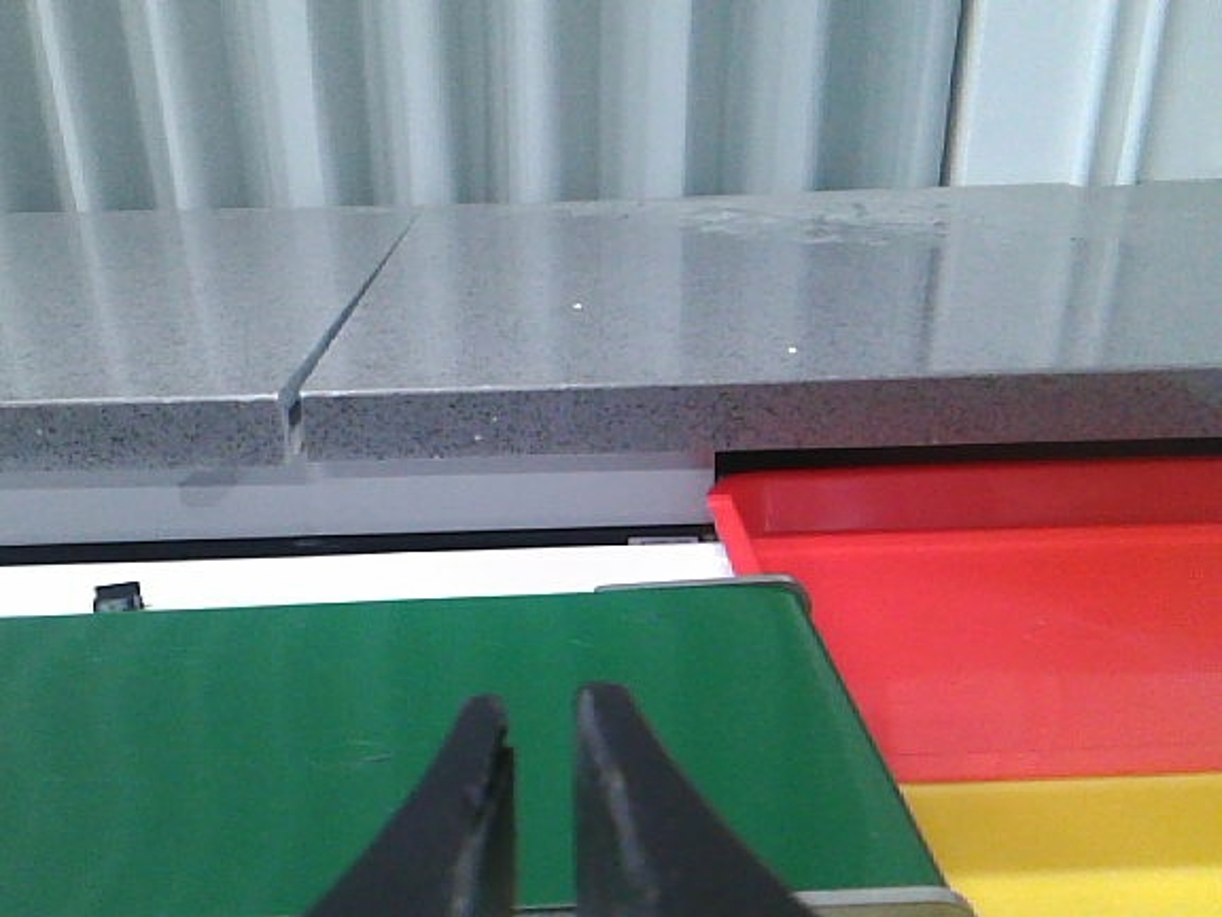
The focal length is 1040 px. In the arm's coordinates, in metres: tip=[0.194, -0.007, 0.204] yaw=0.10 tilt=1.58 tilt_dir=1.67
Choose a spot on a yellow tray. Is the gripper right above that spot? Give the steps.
Yellow tray: pixel (1091, 875)
Going straight down, the gripper lands at: (556, 769)
Error right in the image ≈ 0.152 m
Error up in the image ≈ 0.169 m, after correcting for the viewing angle (in raw pixels, the point is below the landing spot)
Image right, in the arm's axes = (cos(yaw), sin(yaw)) = (cos(0.10), sin(0.10)) = (0.995, 0.100)
Image up, in the arm's axes = (-sin(yaw), cos(yaw)) = (-0.100, 0.995)
Move = error right × image right + error up × image up = 0.152 × (0.995, 0.100) + 0.169 × (-0.100, 0.995) = (0.134, 0.183) m
Target = tip + move = (0.194, -0.007) + (0.134, 0.183) = (0.328, 0.176) m
Length of the move = √(0.134² + 0.183²) = 0.227 m
Lined up (within 0.02 m)? 0.227 ≥ 0.02, so no
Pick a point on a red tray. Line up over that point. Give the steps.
Red tray: pixel (1017, 614)
Going straight down, the gripper lands at: (556, 769)
Error right in the image ≈ 0.196 m
Error up in the image ≈ 0.326 m
Image right, in the arm's axes = (cos(yaw), sin(yaw)) = (cos(0.10), sin(0.10)) = (0.995, 0.100)
Image up, in the arm's axes = (-sin(yaw), cos(yaw)) = (-0.100, 0.995)
Move = error right × image right + error up × image up = 0.196 × (0.995, 0.100) + 0.326 × (-0.100, 0.995) = (0.162, 0.344) m
Target = tip + move = (0.194, -0.007) + (0.162, 0.344) = (0.356, 0.337) m
Length of the move = √(0.162² + 0.344²) = 0.380 m
Lined up before moving (within 0.02 m)? 0.380 ≥ 0.02, so no
